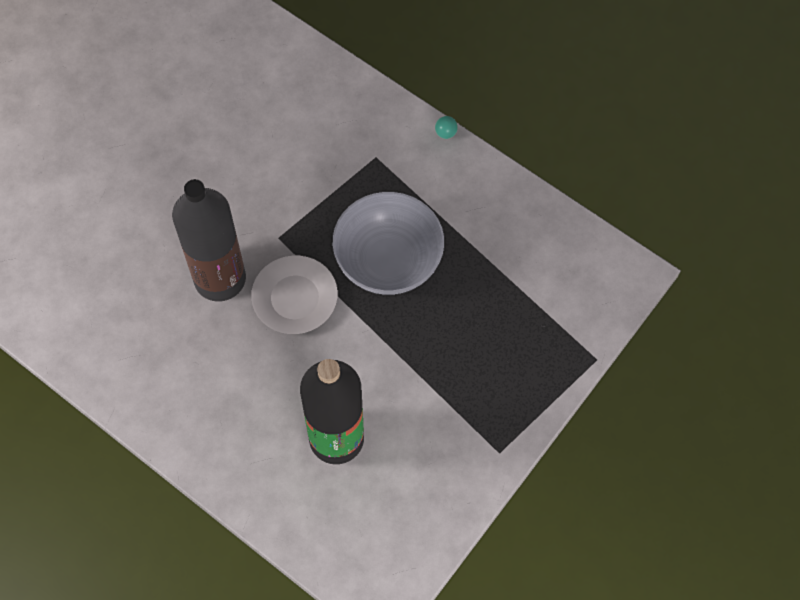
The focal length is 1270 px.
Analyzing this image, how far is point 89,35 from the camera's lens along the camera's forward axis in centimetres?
232.2

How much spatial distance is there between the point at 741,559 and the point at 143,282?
1.567m

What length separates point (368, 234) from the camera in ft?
7.067

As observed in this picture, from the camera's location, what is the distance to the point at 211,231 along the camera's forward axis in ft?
6.217

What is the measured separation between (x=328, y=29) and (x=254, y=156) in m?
1.344

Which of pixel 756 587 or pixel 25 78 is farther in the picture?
pixel 756 587

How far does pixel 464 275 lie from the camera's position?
2.135 metres

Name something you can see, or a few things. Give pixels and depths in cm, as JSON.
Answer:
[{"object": "ball", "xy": [446, 127], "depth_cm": 220.9}]

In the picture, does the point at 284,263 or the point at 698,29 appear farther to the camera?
the point at 698,29

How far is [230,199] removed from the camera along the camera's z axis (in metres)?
2.189

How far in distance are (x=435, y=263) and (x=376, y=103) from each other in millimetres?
356

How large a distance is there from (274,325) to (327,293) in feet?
0.341

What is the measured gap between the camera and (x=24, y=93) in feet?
7.450

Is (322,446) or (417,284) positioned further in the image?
(417,284)

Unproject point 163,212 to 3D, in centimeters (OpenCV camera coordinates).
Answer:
(-40.6, -15.0, 217.8)

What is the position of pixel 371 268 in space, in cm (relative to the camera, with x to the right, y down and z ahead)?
(-4.8, -5.3, 213.4)

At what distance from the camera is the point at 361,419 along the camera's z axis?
1.894 m

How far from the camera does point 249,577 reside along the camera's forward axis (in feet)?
9.424
